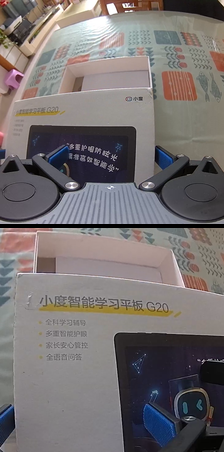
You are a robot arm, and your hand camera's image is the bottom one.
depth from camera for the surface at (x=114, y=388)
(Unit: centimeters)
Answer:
approximately 16.2 cm
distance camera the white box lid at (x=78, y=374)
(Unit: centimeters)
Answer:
approximately 15.6 cm
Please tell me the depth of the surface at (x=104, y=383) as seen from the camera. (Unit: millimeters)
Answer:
approximately 160 mm
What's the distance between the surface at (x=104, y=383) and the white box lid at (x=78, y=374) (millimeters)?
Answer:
approximately 20 mm
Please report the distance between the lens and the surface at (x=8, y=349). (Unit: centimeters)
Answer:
approximately 28.3 cm
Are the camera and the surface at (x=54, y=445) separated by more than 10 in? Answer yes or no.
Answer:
no
